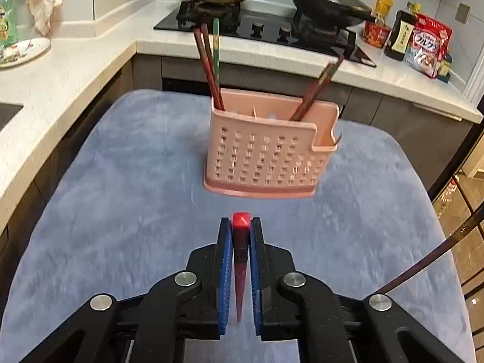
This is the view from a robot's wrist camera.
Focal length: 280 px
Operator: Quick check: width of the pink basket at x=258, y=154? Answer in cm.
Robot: That'd be about 17.8 centimetres.
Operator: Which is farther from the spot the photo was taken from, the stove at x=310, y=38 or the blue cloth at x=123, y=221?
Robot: Looks like the stove.
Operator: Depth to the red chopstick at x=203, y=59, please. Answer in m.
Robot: Maybe 0.330 metres.
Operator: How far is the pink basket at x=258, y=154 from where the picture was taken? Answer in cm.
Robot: The pink basket at x=258, y=154 sits about 37.8 centimetres away.
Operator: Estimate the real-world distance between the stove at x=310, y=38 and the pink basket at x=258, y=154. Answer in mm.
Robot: Straight line: 719 millimetres.
